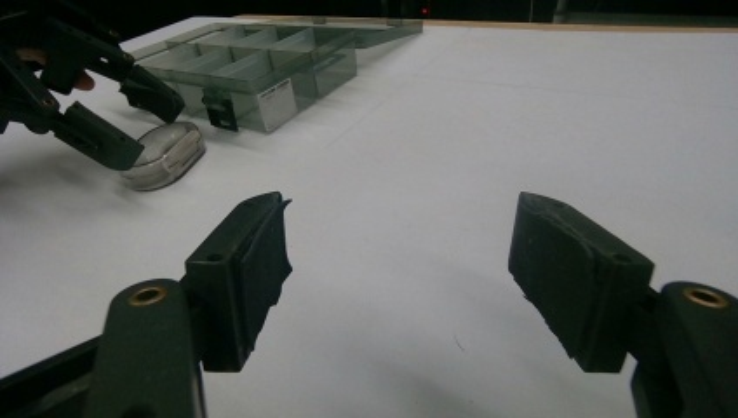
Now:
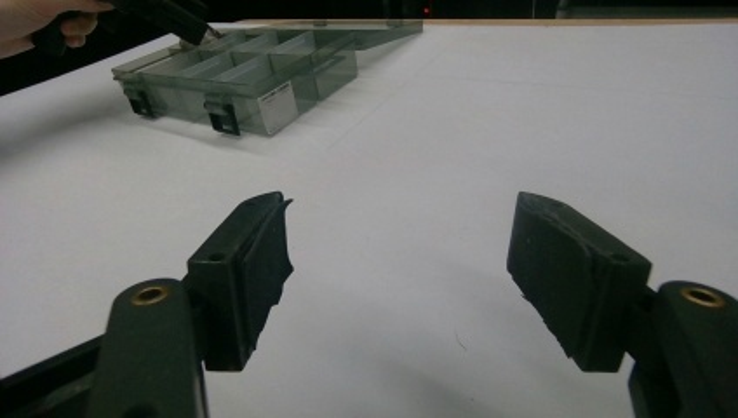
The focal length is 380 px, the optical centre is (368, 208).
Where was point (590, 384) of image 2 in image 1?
[590, 386]
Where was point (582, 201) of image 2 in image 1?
[581, 205]
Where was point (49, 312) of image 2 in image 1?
[40, 307]
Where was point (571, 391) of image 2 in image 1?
[570, 394]
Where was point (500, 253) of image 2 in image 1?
[500, 254]
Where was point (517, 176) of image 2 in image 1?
[518, 179]
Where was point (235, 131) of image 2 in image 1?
[233, 127]
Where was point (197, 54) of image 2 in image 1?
[195, 48]
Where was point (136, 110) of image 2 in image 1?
[132, 103]
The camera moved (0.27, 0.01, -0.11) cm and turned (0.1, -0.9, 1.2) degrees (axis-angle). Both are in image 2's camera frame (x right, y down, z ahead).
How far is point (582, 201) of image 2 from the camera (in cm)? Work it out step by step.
Match in image 1: (581, 205)
Lens distortion: small
Corrected for the turn = (581, 205) rotated by (-0.1, 0.9, -1.2) degrees = (589, 201)
Shift in x = 589 - 582 = 7 px, too small to triangulate
Depth ~ 18.6 cm
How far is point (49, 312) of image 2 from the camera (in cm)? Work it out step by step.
Match in image 1: (40, 307)
Lens distortion: small
Corrected for the turn = (40, 307) rotated by (-0.1, 0.9, -1.2) degrees = (52, 313)
Shift in x = 52 - 49 = 3 px, too small to triangulate
Depth ~ 17.8 cm
